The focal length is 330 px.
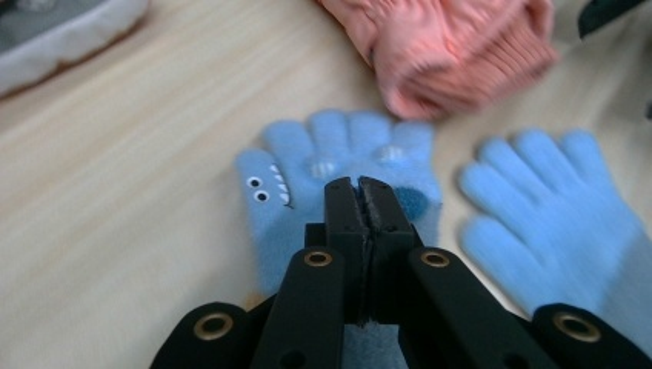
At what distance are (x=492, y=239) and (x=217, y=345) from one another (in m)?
0.130

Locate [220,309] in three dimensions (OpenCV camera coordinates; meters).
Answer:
(-0.019, 0.023, 0.061)

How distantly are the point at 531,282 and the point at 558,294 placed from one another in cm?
1.1

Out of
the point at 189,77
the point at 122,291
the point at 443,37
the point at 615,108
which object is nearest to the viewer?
the point at 122,291

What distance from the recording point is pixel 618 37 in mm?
227

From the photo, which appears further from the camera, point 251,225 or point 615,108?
point 615,108

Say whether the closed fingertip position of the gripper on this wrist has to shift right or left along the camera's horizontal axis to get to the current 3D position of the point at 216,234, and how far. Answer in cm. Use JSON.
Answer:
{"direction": "left", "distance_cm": 5.7}

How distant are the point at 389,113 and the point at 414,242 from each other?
11.0 centimetres

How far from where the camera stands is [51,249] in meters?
0.134

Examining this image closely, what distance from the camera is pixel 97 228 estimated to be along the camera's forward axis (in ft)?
0.457

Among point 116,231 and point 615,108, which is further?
point 615,108

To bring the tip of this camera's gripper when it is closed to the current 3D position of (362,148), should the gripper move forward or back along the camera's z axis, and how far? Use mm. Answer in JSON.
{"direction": "forward", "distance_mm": 48}

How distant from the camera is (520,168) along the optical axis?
161mm

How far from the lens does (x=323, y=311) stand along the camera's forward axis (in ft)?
0.188

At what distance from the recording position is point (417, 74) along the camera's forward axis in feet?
0.485

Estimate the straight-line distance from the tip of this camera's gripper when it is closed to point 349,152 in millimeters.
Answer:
51

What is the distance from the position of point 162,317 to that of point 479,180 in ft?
0.487

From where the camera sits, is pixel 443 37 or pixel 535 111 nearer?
pixel 443 37

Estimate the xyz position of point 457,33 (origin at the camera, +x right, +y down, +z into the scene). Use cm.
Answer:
(6.1, -7.0, 15.4)

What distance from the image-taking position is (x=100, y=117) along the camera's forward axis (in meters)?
0.161

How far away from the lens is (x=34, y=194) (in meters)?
0.143

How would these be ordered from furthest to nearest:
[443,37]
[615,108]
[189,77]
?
[615,108] → [189,77] → [443,37]

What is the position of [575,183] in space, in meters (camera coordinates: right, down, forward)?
(0.119, -0.001, 0.157)

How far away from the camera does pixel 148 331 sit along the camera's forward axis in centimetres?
12.5

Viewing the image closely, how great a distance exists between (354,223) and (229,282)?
7.5 centimetres

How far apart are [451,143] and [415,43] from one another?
0.056 meters

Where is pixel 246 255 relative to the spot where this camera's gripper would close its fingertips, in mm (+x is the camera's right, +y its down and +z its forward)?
(-43, 23, 27)
